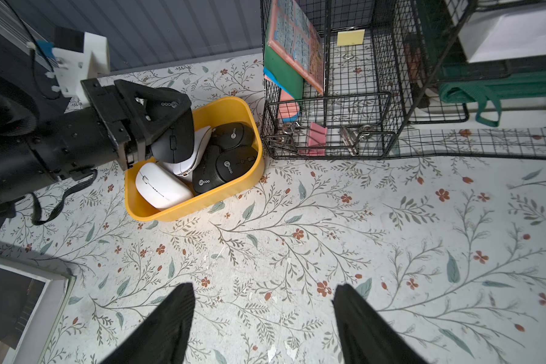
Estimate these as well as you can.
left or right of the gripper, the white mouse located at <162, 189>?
Left.
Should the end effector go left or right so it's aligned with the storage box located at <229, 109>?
Left.
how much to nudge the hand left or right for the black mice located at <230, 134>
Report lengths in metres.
0.068 metres left.
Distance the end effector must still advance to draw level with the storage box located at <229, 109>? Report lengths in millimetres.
339 millimetres.
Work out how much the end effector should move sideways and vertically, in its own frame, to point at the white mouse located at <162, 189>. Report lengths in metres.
0.179 metres left, 0.086 metres down.
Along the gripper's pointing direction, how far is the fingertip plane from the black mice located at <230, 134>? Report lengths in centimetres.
31.4 centimetres.
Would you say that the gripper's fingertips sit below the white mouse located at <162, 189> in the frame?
Yes.
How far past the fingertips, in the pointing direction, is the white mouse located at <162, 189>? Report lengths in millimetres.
241 millimetres.
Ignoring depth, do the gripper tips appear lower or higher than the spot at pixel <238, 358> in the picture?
Higher.
